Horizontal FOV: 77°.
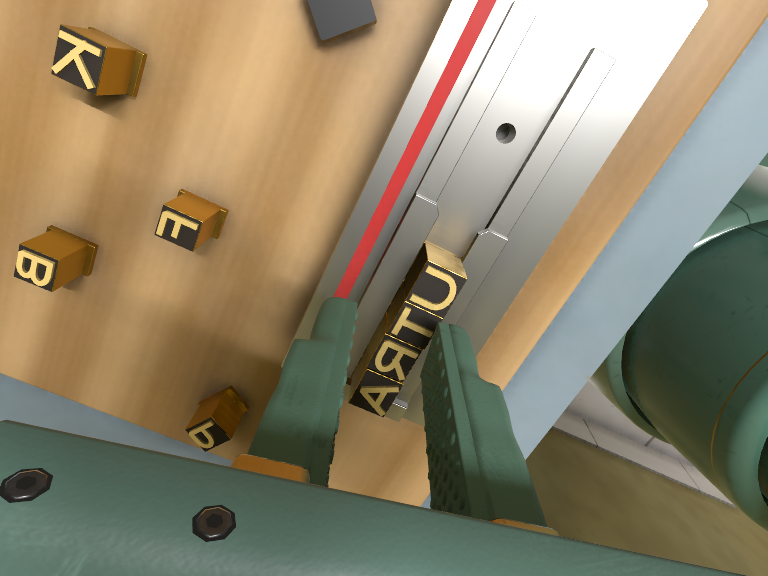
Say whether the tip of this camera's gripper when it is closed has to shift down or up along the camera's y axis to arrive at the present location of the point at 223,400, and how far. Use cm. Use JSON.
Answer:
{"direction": "down", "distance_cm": 3.6}

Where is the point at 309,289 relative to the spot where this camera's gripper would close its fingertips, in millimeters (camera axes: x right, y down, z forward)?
(-34, -15, 56)

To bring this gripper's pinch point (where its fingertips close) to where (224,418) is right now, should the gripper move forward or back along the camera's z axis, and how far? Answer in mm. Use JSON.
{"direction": "forward", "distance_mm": 65}

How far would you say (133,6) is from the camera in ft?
0.549

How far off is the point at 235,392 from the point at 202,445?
27 mm

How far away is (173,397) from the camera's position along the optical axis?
0.233 m

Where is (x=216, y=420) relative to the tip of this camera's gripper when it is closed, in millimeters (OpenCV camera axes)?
(-76, 42, 59)

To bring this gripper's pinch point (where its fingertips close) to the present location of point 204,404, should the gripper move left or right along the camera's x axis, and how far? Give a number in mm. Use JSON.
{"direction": "left", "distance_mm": 86}

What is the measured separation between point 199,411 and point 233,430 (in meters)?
0.019

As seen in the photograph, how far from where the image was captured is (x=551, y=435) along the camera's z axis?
1.081 metres

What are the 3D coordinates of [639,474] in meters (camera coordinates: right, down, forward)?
(0.592, 0.432, 1.113)

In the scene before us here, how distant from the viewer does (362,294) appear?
0.185 m

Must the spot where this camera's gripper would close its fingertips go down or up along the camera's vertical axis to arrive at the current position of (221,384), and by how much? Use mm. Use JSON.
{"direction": "down", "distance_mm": 30}

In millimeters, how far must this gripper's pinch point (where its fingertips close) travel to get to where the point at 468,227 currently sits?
53

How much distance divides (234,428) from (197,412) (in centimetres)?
1.9

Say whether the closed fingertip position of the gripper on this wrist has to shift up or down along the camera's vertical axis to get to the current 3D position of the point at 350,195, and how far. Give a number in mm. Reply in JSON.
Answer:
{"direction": "up", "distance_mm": 53}

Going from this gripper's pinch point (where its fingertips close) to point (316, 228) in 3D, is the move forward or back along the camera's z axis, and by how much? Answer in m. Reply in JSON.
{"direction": "forward", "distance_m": 0.045}

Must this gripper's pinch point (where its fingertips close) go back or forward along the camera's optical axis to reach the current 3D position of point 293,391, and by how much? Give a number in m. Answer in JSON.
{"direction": "back", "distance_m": 0.053}

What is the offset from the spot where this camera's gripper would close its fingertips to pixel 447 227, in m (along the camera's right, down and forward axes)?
(0.021, -0.038, 0.023)

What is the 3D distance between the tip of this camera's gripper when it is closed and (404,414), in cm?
6.9
